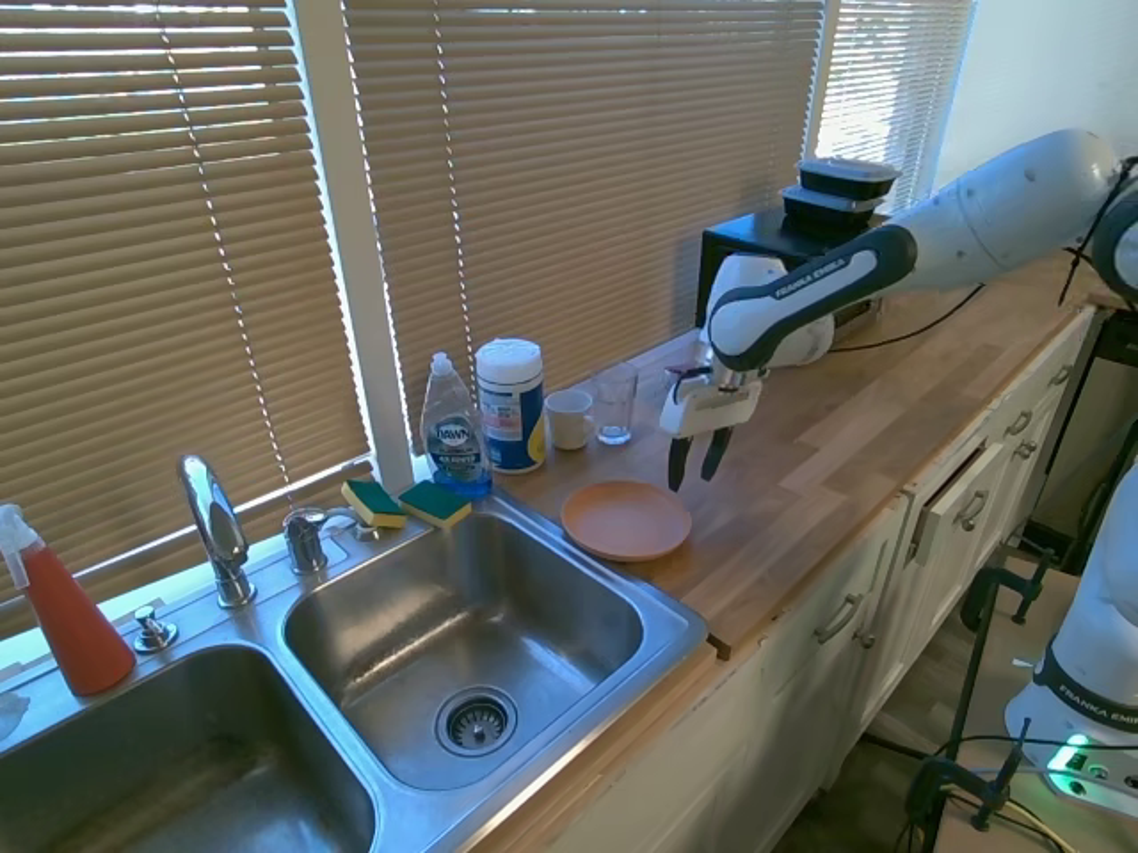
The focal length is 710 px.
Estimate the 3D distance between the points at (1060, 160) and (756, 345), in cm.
32.8
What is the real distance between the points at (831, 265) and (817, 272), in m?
0.017
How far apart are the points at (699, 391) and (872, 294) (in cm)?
27.4
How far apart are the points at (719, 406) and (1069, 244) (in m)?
0.457
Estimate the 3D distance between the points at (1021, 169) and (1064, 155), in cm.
3.3
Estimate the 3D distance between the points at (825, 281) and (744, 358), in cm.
12.7
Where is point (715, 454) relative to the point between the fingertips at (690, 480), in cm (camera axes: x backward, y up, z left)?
-0.8, 4.1, -4.0
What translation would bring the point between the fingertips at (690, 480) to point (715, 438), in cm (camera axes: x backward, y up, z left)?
-0.4, 6.5, -3.9
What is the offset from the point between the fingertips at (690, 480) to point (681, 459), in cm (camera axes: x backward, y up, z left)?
6.5, 3.6, 2.4
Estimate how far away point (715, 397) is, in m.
1.013
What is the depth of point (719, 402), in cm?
102.6
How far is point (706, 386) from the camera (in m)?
0.982
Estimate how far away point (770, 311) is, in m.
0.817
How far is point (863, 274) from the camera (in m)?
0.748
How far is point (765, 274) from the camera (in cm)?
93.0
